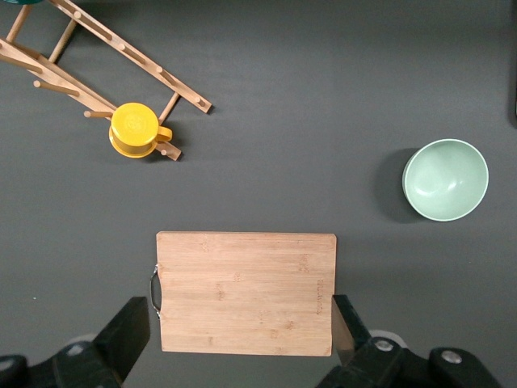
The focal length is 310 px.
The gap from the gripper tips to the cutting board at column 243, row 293 is around 17.3 in.
